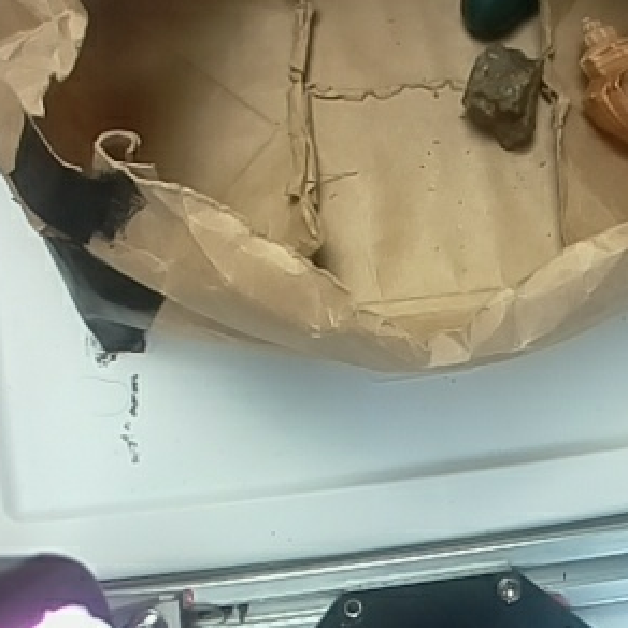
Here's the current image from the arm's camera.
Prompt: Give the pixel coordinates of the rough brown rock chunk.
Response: [504, 93]

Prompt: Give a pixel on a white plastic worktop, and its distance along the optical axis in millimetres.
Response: [411, 416], 290 millimeters

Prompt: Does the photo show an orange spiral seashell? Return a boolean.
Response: true

